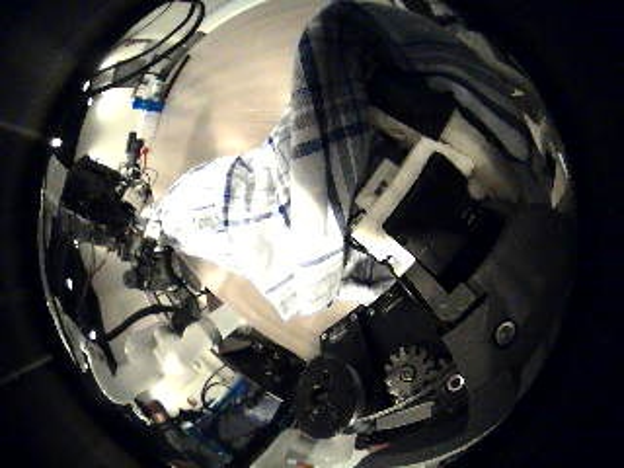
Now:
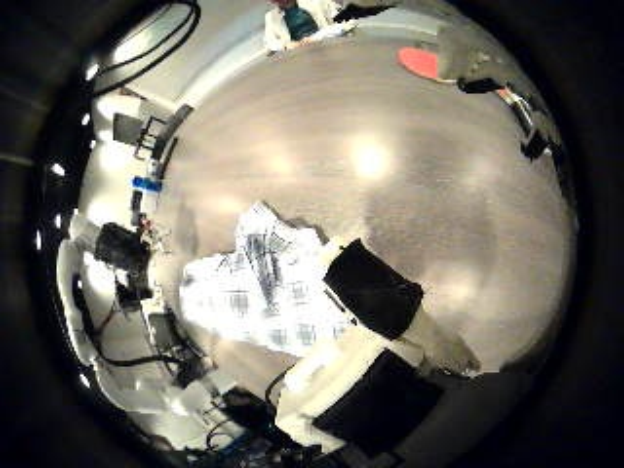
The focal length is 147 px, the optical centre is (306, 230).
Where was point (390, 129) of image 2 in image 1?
out of view
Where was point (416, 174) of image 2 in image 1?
out of view
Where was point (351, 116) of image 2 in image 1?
out of view
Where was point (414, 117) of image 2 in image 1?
out of view
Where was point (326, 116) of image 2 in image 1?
out of view
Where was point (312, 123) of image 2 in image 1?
out of view
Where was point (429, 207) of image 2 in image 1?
out of view
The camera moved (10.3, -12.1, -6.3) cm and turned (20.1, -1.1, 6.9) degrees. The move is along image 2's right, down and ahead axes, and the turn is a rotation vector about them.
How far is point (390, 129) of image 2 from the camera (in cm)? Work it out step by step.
Same point in image 1: out of view, so can't triangulate
Depth by eye ≈ 18.6 cm
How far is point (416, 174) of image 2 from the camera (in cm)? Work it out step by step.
Same point in image 1: out of view, so can't triangulate
Depth by eye ≈ 16.9 cm
